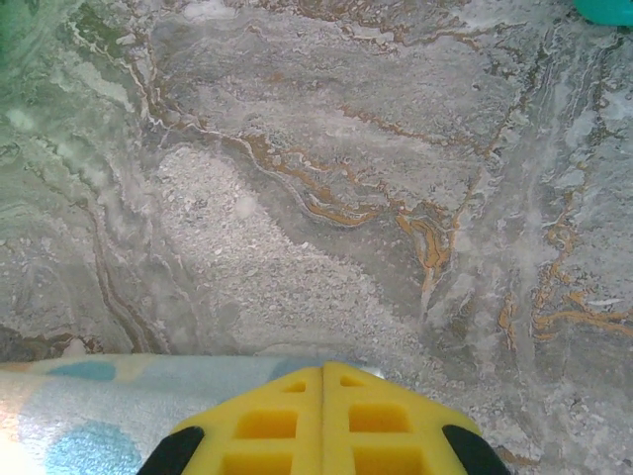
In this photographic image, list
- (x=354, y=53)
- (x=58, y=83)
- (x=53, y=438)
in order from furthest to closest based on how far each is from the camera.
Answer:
(x=58, y=83)
(x=354, y=53)
(x=53, y=438)

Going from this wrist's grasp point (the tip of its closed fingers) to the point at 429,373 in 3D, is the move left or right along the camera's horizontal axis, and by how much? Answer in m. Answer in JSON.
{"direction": "right", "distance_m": 0.044}

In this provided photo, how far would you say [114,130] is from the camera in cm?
24.1

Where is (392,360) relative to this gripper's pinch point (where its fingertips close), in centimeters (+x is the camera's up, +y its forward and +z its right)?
(-1.6, 6.8, 3.0)

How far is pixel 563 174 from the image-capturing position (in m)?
0.157

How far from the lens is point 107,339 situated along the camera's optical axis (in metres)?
0.207

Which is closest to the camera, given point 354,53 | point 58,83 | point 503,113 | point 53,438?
point 53,438

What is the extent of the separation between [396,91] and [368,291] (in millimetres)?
98

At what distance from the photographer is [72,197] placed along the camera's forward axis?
23.9cm

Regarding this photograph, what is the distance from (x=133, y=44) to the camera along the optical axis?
0.254 m

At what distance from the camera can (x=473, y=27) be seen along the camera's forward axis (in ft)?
0.602

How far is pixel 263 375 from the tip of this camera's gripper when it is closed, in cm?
7.7

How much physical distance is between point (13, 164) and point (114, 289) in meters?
0.134

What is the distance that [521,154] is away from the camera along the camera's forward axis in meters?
0.164

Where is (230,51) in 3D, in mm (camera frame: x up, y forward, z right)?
(110, 226, -51)

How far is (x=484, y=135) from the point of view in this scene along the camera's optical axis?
0.171 m

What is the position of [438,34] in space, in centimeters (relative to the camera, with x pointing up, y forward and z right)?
(10.0, 18.8, 5.9)

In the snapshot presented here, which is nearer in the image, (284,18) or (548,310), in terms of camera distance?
(548,310)

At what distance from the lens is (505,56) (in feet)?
0.575

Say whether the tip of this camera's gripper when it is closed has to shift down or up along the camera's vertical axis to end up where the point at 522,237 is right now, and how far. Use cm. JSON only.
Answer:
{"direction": "up", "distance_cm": 3.5}

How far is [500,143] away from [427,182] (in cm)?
3.5

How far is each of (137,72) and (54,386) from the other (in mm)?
196

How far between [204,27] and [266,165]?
10.9 centimetres

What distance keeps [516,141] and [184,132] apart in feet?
0.571

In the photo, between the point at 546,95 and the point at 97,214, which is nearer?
the point at 546,95

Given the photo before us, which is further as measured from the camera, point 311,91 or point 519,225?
point 311,91

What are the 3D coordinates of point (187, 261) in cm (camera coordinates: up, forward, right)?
(-1.2, 20.3, -6.9)
